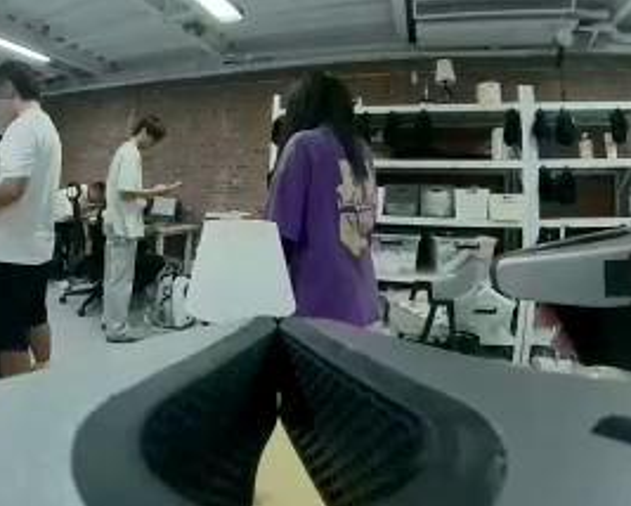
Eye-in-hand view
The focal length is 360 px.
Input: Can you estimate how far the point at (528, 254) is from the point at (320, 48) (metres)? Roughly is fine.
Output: 3.87 m
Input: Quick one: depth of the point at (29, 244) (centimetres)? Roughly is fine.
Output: 128 cm or so.
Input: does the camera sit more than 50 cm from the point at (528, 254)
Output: No.
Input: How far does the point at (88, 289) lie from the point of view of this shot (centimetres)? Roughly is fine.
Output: 314 cm from the camera.
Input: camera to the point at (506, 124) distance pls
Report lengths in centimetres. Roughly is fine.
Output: About 243 cm.
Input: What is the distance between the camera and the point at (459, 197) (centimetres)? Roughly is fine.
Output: About 264 cm from the camera.
